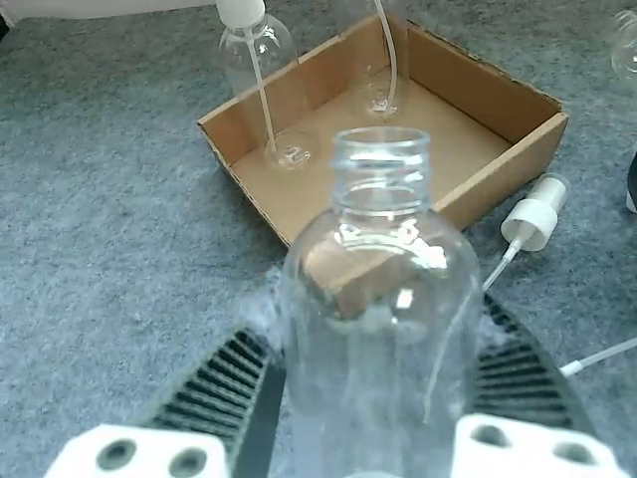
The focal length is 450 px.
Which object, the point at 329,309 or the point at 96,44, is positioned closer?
the point at 329,309

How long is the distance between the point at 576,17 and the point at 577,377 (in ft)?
0.870

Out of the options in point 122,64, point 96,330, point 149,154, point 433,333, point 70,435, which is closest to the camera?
point 433,333

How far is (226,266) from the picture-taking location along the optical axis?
0.268m

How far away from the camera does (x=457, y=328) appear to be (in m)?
0.100

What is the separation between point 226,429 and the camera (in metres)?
0.086

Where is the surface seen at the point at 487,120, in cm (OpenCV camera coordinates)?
(10.5, -7.2, 27.8)

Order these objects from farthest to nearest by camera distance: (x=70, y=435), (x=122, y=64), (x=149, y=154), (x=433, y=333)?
(x=122, y=64)
(x=149, y=154)
(x=70, y=435)
(x=433, y=333)

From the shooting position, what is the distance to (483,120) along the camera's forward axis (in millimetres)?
282

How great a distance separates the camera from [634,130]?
26.2cm

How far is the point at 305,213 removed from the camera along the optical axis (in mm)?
276

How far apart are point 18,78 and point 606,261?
0.513 m

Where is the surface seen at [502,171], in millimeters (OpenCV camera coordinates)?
(92, -33, 224)

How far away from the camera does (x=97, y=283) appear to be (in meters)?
0.281

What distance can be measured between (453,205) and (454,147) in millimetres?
79

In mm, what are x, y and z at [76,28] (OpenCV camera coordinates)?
(-252, -218, 469)

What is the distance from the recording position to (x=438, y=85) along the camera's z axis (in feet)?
0.981

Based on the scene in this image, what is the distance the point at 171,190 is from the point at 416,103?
7.05 inches

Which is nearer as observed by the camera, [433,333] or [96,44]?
[433,333]

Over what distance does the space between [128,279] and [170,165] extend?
9.2 centimetres

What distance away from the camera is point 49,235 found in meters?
0.311

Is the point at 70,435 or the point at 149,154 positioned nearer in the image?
the point at 70,435

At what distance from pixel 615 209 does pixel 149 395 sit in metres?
0.263
